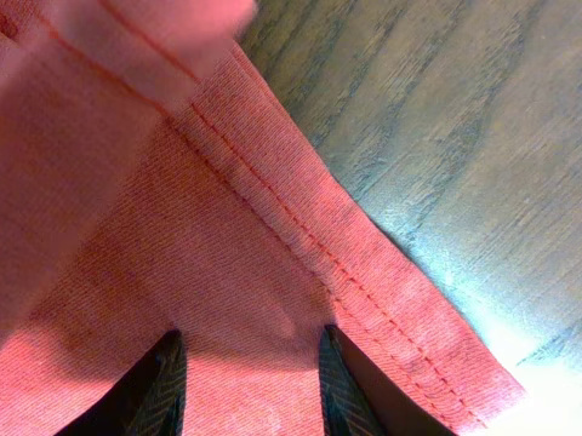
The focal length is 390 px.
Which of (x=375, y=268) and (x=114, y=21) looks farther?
(x=375, y=268)

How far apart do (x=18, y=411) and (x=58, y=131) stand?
2.86 inches

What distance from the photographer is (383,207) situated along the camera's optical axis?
91mm

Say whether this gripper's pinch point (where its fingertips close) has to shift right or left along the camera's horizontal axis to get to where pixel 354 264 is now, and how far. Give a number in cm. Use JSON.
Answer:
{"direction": "right", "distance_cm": 2.5}

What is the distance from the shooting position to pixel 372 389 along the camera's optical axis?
67mm

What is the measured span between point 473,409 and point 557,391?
0.082 feet

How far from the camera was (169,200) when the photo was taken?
82 mm

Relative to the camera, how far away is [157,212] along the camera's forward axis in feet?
0.271

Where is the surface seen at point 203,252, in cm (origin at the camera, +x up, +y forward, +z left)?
(-0.8, 8.6, 2.0)

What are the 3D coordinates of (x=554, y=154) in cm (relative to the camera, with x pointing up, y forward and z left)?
(1.4, 9.3, -5.8)

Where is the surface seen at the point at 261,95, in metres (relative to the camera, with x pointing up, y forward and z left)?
(0.025, 0.079, 0.006)

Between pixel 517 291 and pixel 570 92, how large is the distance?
0.154 feet

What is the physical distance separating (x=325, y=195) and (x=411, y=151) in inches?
0.83

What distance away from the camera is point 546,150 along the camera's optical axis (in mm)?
93

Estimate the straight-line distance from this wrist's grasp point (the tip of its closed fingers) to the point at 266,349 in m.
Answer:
0.005

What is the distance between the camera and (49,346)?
0.089 m

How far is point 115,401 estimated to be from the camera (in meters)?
0.059

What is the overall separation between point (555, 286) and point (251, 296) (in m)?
0.075

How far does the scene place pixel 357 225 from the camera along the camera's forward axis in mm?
90

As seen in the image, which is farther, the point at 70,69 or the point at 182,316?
the point at 182,316

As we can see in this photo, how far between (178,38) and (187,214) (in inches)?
1.39

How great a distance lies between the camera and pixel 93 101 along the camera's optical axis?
2.85 inches

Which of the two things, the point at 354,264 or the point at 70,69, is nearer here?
the point at 70,69

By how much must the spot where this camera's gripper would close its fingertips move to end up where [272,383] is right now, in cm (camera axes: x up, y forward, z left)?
(-0.7, 0.5, -0.6)
